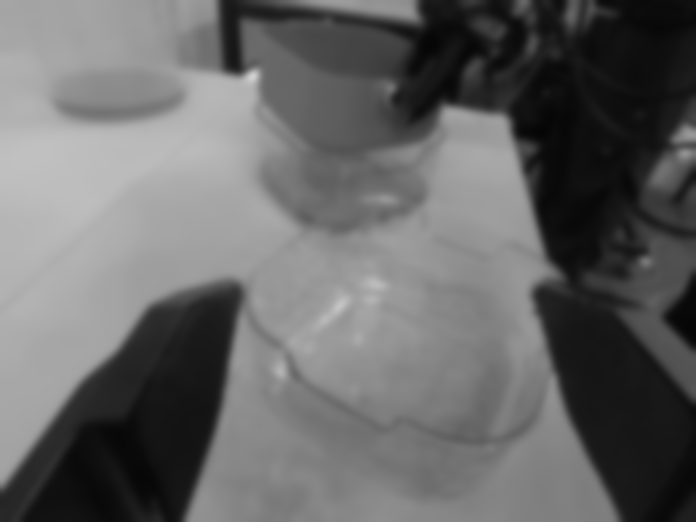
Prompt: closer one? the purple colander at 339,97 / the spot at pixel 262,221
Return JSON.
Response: {"answer": "purple colander at 339,97"}

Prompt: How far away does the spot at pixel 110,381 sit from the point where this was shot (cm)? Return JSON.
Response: {"answer_cm": 6.1}

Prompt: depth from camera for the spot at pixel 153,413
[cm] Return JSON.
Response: {"answer_cm": 6.0}

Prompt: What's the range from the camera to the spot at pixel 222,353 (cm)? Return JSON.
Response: {"answer_cm": 8.8}

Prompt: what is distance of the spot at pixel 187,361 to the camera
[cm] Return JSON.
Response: {"answer_cm": 7.0}

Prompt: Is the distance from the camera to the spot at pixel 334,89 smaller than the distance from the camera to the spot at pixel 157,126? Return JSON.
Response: {"answer": true}

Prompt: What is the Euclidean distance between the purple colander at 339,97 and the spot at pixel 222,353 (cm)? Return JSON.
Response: {"answer_cm": 26.0}

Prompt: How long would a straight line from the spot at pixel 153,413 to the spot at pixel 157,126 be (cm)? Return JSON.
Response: {"answer_cm": 53.3}

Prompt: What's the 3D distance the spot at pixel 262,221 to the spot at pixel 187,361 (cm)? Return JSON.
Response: {"answer_cm": 31.3}

